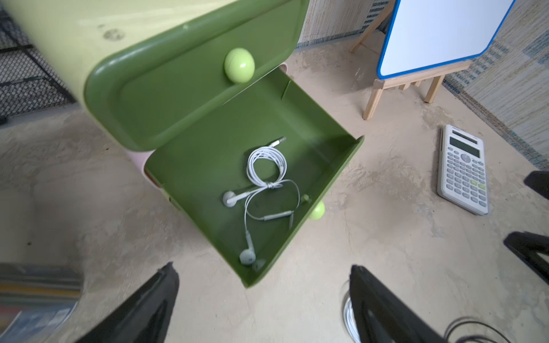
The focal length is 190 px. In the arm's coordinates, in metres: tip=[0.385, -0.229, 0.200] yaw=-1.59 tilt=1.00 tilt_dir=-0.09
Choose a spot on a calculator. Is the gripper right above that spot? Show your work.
Calculator: at (462, 187)
Spot straight below the gripper: (256, 279)
Offset right in the image ≈ 0.369 m
Offset up in the image ≈ 0.136 m
Image right, in the arm's axes = (cos(yaw), sin(yaw)) = (cos(-1.59), sin(-1.59)) = (-0.019, -1.000)
Image up, in the arm's axes = (-sin(yaw), cos(yaw)) = (1.000, -0.019)
Move = offset right * image right + offset up * image up = 0.369 * (-0.019, -1.000) + 0.136 * (1.000, -0.019) = (0.129, -0.372) m
Target = tip + move = (0.385, -0.229) + (0.129, -0.372) = (0.514, -0.601) m
Length of the move = sqrt(0.129^2 + (-0.372)^2) = 0.394 m
Lined up (within 0.02 m)? 0.394 >= 0.02, so no
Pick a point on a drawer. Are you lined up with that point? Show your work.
Drawer: at (153, 88)
Spot straight below the gripper: (256, 279)
Offset right in the image ≈ -0.068 m
Offset up in the image ≈ 0.090 m
Image right, in the arm's axes = (cos(yaw), sin(yaw)) = (cos(-1.59), sin(-1.59)) = (-0.019, -1.000)
Image up, in the arm's axes = (-sin(yaw), cos(yaw)) = (1.000, -0.019)
Move = offset right * image right + offset up * image up = -0.068 * (-0.019, -1.000) + 0.090 * (1.000, -0.019) = (0.091, 0.066) m
Target = tip + move = (0.385, -0.229) + (0.091, 0.066) = (0.476, -0.163) m
Length of the move = sqrt(0.091^2 + 0.066^2) = 0.112 m
Lined up (within 0.02 m)? 0.112 >= 0.02, so no
